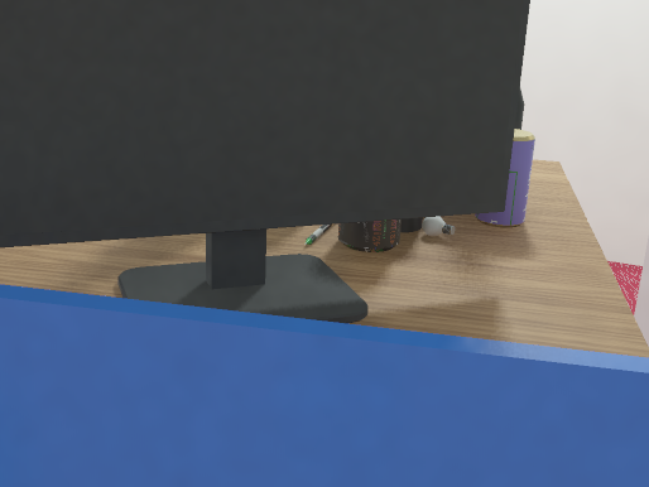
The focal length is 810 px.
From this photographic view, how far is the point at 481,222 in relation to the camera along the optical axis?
107.9 cm

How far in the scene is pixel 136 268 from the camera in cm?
83.9

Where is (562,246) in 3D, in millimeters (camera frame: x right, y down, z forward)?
(296, 4, 1002)

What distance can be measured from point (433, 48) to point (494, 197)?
0.591 feet

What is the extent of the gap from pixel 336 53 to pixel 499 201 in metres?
0.25

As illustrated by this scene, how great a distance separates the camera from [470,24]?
791 mm

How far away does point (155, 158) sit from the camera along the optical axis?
72.2 centimetres

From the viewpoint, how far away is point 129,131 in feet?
2.32

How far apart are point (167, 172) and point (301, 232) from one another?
302 millimetres

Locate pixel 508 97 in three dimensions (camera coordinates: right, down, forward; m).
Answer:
(0.190, -0.151, 0.833)

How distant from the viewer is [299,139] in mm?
766

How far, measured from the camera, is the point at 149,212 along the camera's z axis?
2.416 feet

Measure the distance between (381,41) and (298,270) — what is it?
252mm

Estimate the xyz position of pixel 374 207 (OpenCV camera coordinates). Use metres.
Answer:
(0.051, -0.036, 0.819)

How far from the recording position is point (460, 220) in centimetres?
108.8

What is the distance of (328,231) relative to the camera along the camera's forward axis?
1.01 m

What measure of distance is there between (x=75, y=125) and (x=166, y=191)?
9.8cm

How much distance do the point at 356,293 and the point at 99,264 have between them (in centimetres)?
28.0
